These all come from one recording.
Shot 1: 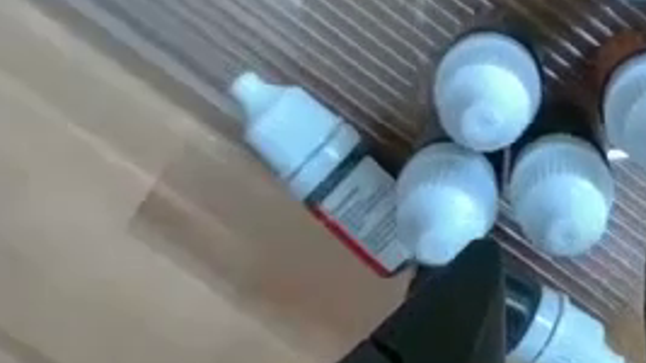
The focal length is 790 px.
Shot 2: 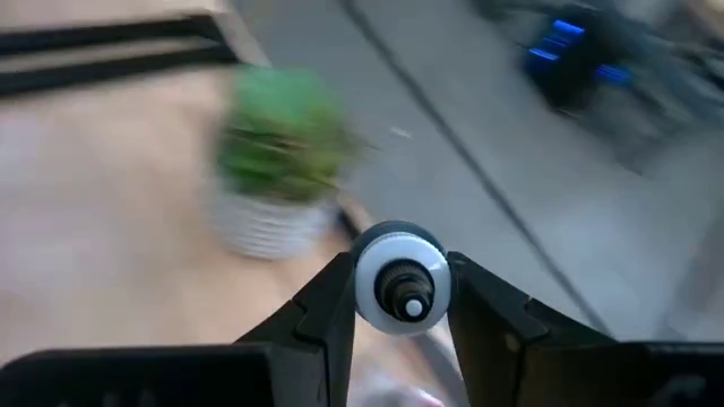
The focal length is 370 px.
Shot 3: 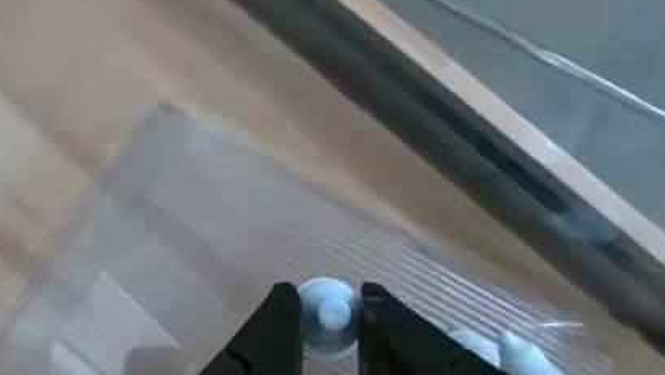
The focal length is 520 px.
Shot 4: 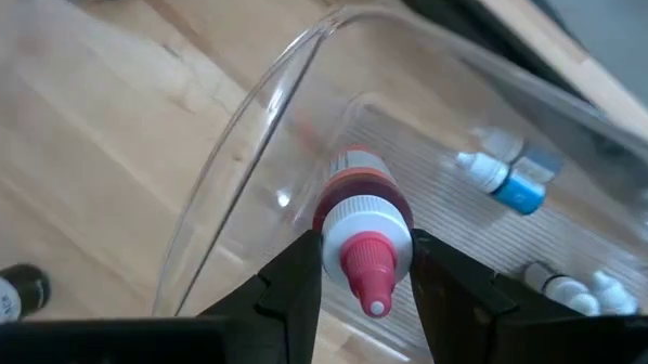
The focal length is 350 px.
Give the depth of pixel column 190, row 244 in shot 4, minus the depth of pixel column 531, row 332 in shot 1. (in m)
0.070 metres
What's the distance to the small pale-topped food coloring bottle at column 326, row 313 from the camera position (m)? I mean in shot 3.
Approx. 0.100 metres
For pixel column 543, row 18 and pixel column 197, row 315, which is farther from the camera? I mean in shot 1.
Pixel column 197, row 315
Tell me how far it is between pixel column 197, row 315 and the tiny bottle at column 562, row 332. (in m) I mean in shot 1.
Approx. 0.086 metres
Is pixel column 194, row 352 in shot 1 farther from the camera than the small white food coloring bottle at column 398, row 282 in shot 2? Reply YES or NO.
YES
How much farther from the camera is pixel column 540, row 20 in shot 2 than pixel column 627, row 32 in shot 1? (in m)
2.388 metres
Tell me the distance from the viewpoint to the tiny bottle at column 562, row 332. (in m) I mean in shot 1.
Approx. 0.155 metres
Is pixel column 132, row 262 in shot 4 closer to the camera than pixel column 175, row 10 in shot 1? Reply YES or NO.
NO
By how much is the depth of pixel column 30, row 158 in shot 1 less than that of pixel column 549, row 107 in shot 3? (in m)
0.046 metres
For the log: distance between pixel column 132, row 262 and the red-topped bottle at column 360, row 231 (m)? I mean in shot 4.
Approx. 0.194 metres
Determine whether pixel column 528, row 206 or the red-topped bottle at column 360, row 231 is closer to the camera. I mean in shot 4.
The red-topped bottle at column 360, row 231
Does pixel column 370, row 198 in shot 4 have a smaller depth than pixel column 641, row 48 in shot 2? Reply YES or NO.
YES
